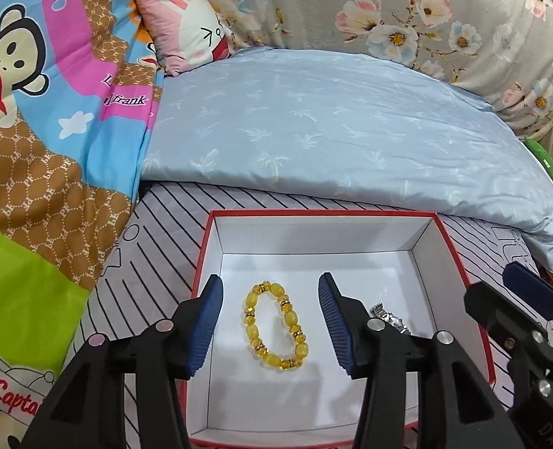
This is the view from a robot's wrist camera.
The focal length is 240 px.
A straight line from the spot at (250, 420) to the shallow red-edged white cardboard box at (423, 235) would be 25.0 centimetres long.
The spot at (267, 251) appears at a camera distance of 24.9 centimetres.
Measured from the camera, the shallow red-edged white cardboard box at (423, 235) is 23.8 centimetres away.
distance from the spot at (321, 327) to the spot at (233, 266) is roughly 10.6 centimetres
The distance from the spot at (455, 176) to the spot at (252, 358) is 39.3 centimetres.
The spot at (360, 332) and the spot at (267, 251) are 17.8 centimetres apart.
